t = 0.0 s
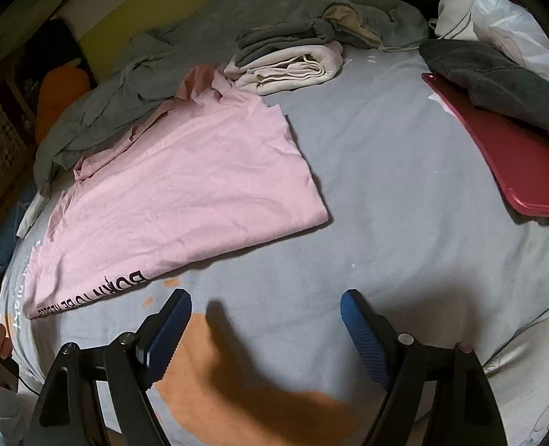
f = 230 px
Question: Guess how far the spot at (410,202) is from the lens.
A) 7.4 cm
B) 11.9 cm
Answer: B) 11.9 cm

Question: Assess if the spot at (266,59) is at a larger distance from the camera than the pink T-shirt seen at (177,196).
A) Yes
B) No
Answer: A) Yes

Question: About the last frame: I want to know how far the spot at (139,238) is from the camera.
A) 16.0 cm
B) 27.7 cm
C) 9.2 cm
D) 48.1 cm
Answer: A) 16.0 cm

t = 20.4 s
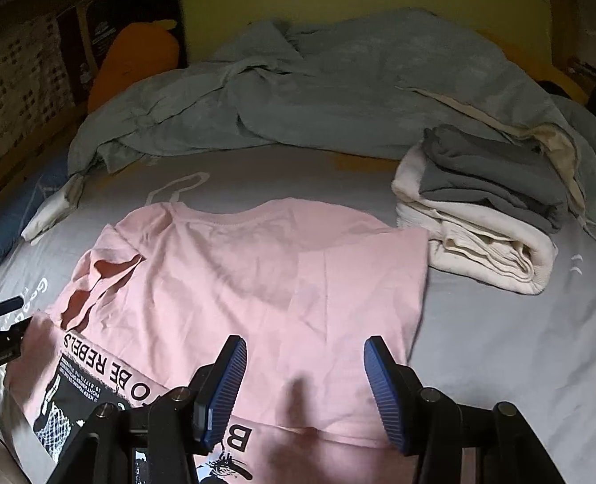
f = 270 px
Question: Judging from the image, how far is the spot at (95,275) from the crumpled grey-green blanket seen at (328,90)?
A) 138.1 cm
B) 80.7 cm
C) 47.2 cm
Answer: C) 47.2 cm

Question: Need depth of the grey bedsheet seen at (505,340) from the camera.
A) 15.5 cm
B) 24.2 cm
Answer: A) 15.5 cm

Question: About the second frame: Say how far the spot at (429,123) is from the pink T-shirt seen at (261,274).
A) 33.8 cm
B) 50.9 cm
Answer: A) 33.8 cm

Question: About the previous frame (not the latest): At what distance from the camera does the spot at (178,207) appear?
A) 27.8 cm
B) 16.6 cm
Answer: B) 16.6 cm

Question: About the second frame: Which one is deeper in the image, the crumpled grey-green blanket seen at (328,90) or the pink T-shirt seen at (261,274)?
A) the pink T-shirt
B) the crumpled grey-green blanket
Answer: B) the crumpled grey-green blanket

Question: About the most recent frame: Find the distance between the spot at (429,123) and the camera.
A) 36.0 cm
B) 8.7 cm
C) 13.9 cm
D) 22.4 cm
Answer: A) 36.0 cm

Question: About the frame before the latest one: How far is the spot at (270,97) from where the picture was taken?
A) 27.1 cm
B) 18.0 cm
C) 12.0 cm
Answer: A) 27.1 cm

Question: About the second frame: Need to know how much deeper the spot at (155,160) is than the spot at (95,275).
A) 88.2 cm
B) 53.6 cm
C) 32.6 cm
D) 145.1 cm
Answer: C) 32.6 cm

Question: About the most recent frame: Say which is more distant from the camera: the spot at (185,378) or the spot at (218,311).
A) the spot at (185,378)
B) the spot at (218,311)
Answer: B) the spot at (218,311)

